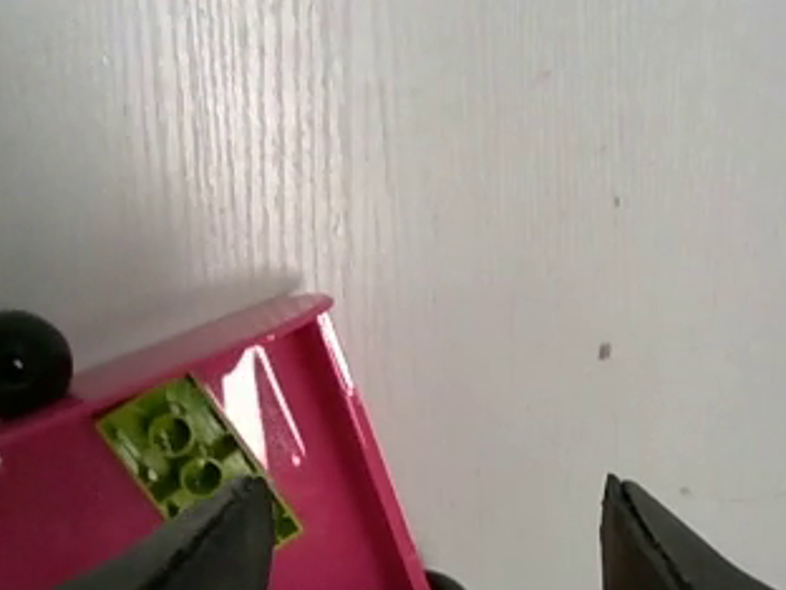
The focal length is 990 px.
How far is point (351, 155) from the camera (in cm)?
31.8
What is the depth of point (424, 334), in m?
0.343
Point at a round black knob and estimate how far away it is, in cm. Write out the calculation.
Position in the image: (13, 359)
Edges: (13, 311), (13, 417)
Size in pixels = 417 - 311 = 106 px
Physical size ≈ 2.9 cm
Depth = focal length · physical size / size in pixels = 990 · 2.9 / 106 = 27.1 cm
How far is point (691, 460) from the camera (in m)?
0.400
